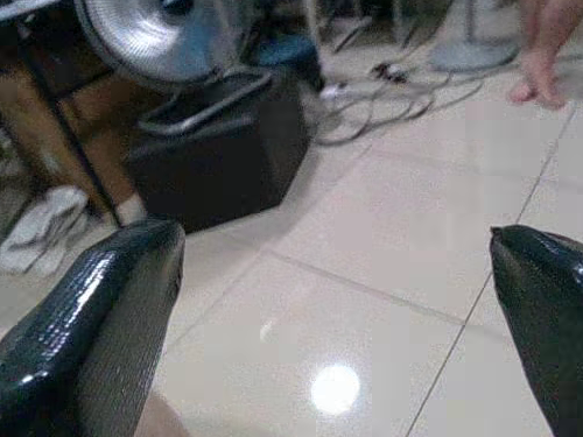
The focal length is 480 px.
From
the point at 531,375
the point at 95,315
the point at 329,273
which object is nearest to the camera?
the point at 95,315

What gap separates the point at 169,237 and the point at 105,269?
0.02 metres

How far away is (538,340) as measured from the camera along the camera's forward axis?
86mm

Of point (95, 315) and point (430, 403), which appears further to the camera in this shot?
point (430, 403)

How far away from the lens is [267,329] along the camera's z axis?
1064 millimetres

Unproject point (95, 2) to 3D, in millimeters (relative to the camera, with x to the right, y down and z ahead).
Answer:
(-462, -507, 1104)

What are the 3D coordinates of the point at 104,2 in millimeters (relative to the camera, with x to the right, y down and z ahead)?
(-444, -511, 1112)

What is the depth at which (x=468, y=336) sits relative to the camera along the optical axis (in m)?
0.95

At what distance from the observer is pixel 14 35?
1.13 meters

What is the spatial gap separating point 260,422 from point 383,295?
14.54 inches

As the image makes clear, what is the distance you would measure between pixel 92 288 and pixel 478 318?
1.01 m

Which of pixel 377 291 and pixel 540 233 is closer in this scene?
pixel 540 233

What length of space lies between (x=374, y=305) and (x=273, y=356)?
0.796 feet

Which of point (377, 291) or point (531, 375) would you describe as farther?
point (377, 291)

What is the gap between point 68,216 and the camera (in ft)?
4.87

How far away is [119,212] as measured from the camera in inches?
61.13

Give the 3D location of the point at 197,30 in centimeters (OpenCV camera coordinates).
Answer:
(-24.4, -48.7, 121.9)

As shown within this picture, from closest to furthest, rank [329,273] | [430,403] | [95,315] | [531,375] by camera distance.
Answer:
[95,315]
[531,375]
[430,403]
[329,273]

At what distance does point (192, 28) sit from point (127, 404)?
1.27m

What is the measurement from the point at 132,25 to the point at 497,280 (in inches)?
48.42

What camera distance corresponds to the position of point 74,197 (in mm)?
1503

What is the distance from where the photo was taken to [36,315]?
0.07m

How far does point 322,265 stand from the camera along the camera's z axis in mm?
1177
